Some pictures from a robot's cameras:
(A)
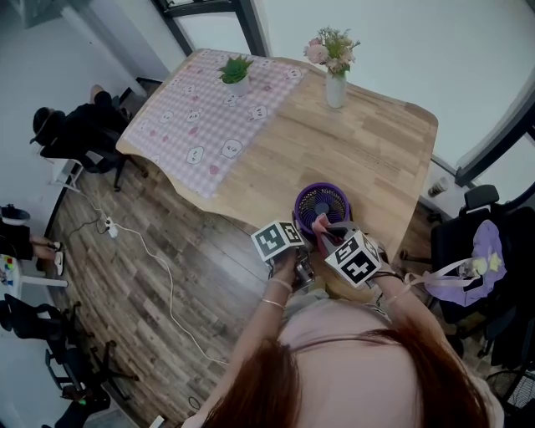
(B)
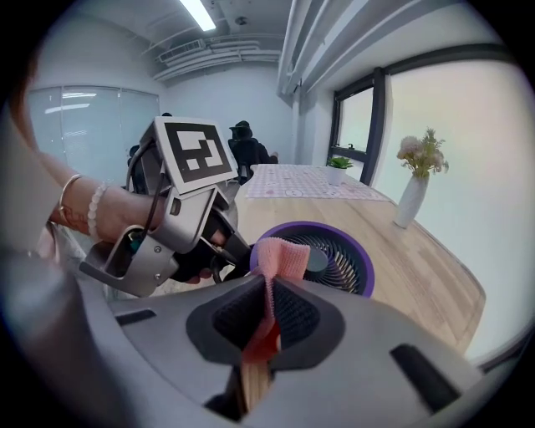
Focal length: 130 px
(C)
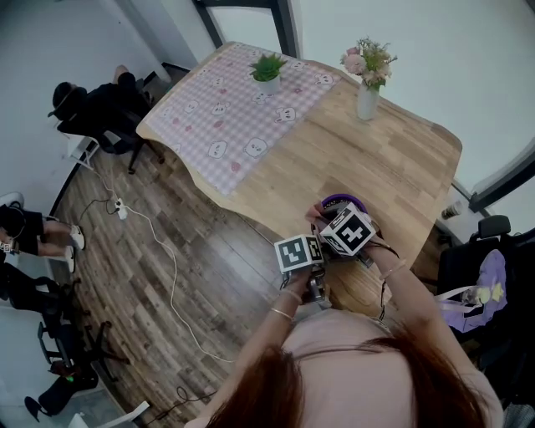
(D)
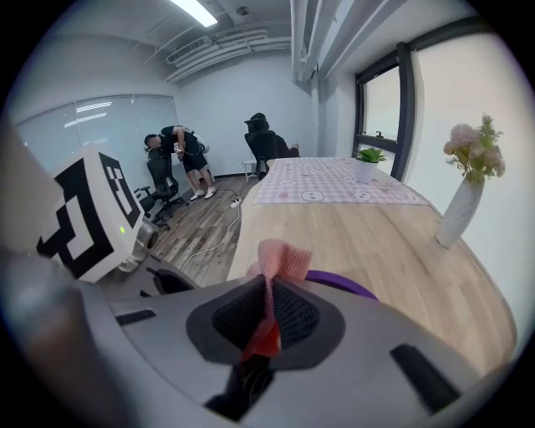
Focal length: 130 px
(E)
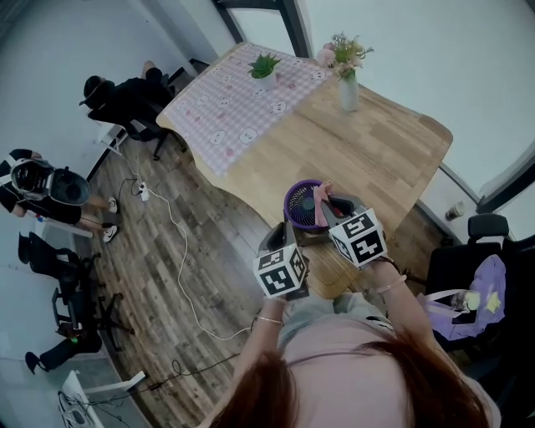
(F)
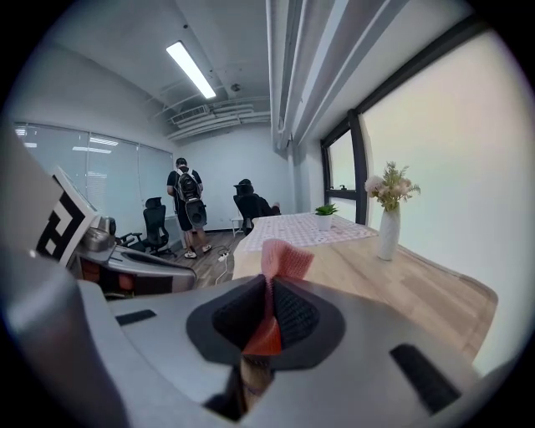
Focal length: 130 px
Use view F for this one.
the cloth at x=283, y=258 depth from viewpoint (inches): 4.4
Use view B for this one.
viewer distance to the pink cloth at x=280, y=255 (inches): 4.4
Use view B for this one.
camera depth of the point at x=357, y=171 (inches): 49.9
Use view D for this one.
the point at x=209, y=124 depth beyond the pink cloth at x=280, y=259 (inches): 94.0
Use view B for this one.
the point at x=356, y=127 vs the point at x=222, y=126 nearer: point at x=356, y=127
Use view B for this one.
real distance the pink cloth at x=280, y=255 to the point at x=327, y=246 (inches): 4.3
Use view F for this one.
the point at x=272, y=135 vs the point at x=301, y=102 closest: point at x=301, y=102
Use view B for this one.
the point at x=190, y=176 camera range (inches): 3.3
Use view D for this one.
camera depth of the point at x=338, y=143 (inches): 61.1
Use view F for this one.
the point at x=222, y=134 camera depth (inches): 116.0
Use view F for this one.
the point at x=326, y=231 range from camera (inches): 28.1
